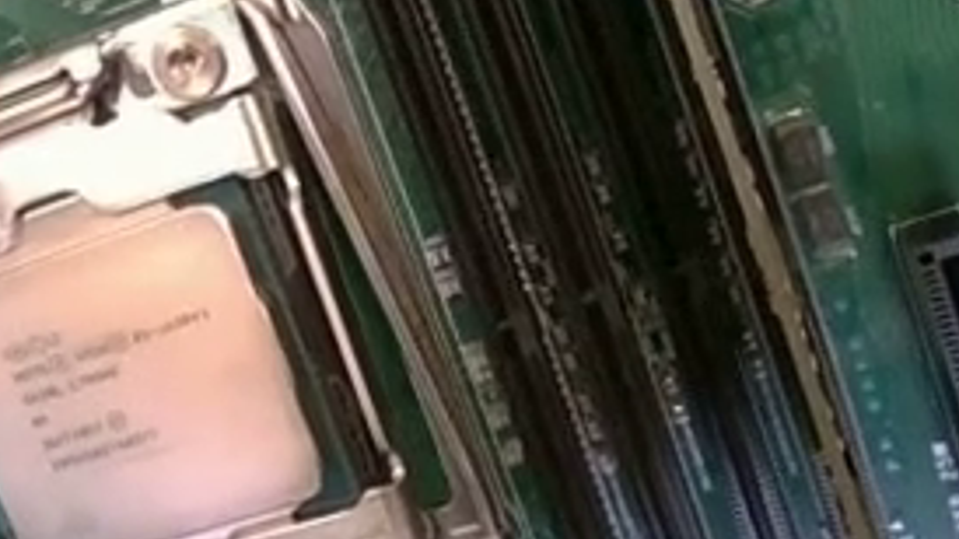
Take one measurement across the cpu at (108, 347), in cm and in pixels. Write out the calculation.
True size ≈ 4.0 cm
Endpoints: (64, 236), (184, 538)
Size in the image = √((184 - 64)² + (538 - 236)²) = 325 px
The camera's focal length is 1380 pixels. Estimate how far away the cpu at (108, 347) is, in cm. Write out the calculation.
Depth = focal length × true size / size in the image = 1380 × 4.0 / 325 = 17.0 cm
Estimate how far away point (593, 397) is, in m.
0.163
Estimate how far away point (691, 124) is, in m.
0.153
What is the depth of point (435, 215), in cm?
16.2
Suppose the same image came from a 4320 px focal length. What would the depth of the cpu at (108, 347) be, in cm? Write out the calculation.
Depth = focal length × true size / size in the image = 4320 × 4.0 / 325 = 53.2 cm
